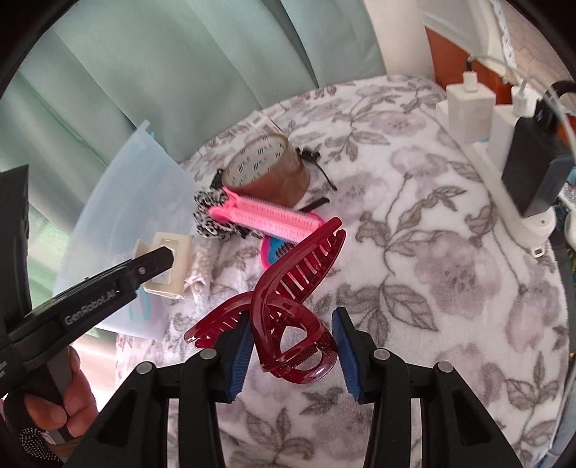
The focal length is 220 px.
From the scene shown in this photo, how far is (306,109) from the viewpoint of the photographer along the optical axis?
318mm

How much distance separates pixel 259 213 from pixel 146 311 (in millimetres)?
195

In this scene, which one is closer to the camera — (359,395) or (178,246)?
(359,395)

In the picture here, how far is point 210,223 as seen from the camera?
0.206 meters

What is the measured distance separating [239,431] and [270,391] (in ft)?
0.179

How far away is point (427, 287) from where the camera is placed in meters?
0.137

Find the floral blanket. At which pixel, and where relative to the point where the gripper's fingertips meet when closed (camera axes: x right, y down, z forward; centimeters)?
(450, 287), offset (11.2, -1.2, -0.1)

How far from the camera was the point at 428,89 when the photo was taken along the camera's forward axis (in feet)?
0.715

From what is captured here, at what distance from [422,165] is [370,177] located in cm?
5.7

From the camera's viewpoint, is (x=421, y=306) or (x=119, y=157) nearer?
(x=421, y=306)

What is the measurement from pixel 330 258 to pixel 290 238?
0.223ft

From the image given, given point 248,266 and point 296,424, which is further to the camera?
point 248,266

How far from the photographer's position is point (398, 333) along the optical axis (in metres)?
0.134

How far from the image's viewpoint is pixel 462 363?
10.2 centimetres

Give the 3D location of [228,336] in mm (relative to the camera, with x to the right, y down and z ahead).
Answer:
(-28, 36, 90)

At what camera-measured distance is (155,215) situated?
0.261 m

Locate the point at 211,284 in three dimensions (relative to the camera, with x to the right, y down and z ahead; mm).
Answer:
(-93, 35, 242)

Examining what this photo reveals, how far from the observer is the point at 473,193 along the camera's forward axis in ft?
0.466
